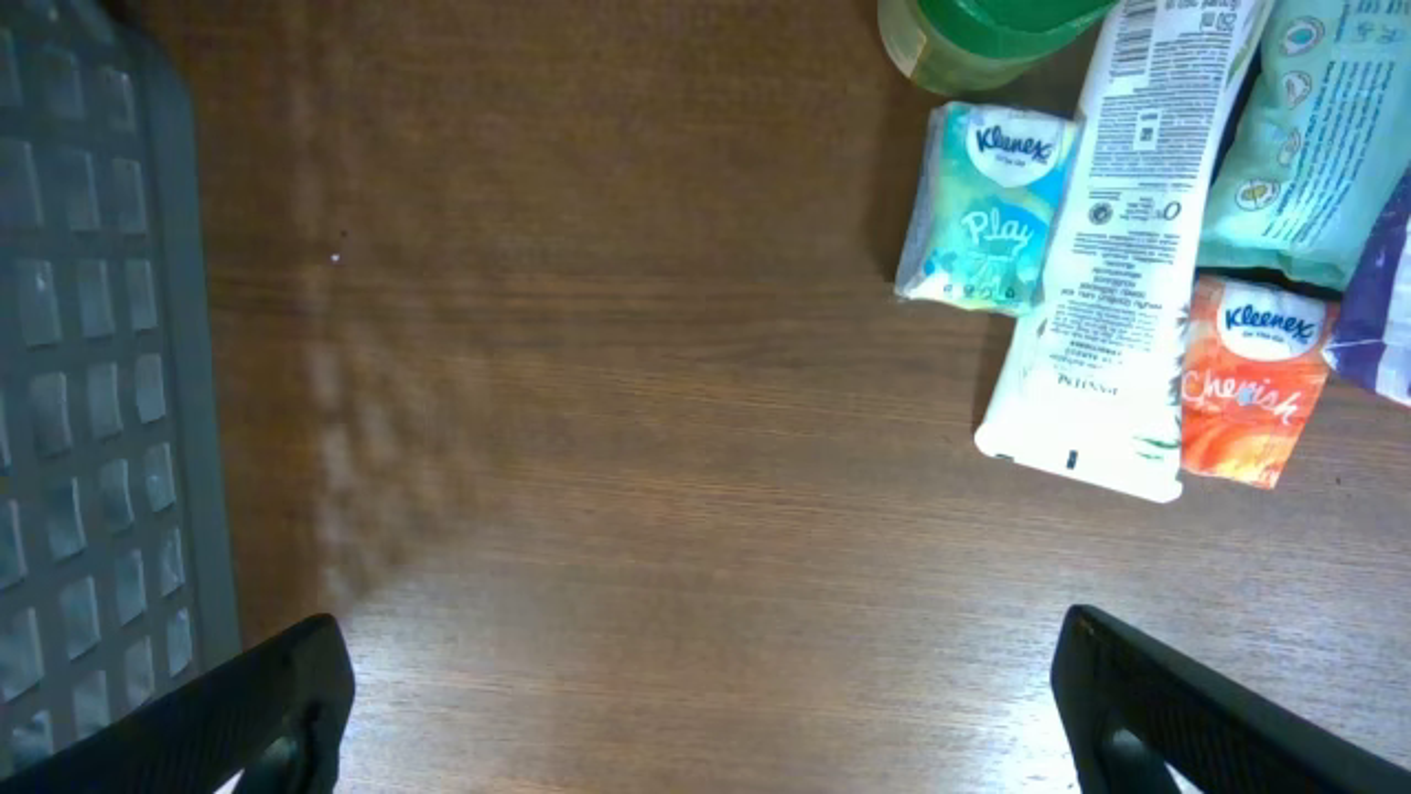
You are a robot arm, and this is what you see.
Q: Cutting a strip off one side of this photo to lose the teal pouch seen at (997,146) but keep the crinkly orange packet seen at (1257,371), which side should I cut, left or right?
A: left
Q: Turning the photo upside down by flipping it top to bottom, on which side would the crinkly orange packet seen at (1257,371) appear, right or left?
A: right
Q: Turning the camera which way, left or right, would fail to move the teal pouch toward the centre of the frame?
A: left
